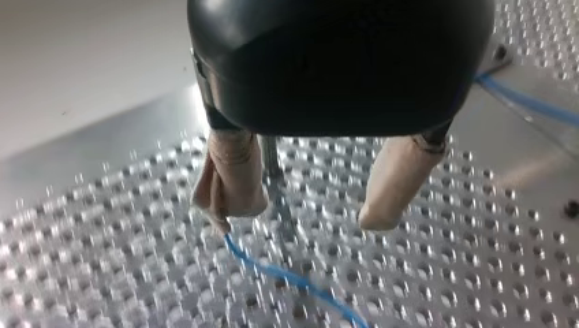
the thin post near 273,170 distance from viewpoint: 30.0cm.
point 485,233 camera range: 27.3cm.
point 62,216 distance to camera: 28.0cm.
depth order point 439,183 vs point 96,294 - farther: Point 439,183.
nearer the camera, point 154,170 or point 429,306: Point 429,306.
